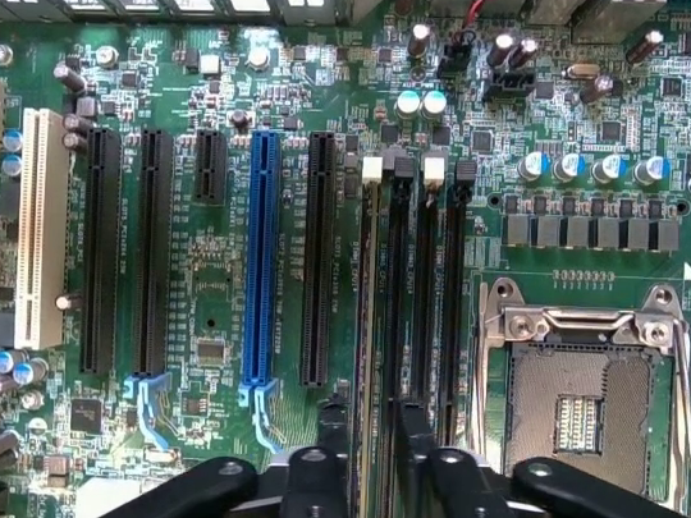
<question>Can you tell how far the ram seen at <369, 348> is from the camera?</question>
<answer>182 mm</answer>
<question>How far from the camera would you say the surface at <471, 196> is?</question>
<answer>172 mm</answer>
<question>What depth does the camera see the motherboard seen at <216, 282> at?</question>
<answer>187 mm</answer>
